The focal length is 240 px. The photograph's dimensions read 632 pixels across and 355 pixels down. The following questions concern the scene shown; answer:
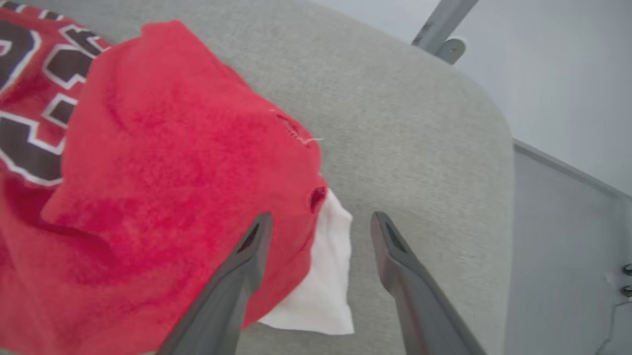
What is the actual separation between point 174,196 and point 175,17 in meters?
0.17

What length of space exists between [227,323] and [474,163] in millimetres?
276

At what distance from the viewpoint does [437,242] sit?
0.22 meters

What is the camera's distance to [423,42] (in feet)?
1.38

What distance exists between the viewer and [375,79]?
24.9 cm

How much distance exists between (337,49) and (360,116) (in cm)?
7.6

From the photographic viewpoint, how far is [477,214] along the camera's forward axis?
0.780 ft

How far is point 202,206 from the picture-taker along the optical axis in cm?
16.9

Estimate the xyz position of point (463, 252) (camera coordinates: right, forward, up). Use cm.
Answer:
(13.9, 22.5, -7.0)

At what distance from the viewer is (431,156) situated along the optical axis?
24.2cm

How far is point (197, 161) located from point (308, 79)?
0.405ft

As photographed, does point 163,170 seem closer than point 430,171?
Yes

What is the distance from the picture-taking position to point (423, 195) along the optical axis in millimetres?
228

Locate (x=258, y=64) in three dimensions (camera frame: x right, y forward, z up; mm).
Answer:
(-50, 219, 101)

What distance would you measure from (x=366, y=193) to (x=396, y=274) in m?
0.14

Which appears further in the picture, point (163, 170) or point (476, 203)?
point (476, 203)

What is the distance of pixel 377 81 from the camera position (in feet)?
0.82

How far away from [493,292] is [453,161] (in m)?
0.13

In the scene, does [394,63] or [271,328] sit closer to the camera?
[271,328]

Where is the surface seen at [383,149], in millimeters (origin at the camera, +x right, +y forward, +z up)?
(65, 229, 26)

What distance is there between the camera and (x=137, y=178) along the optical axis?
0.529 ft
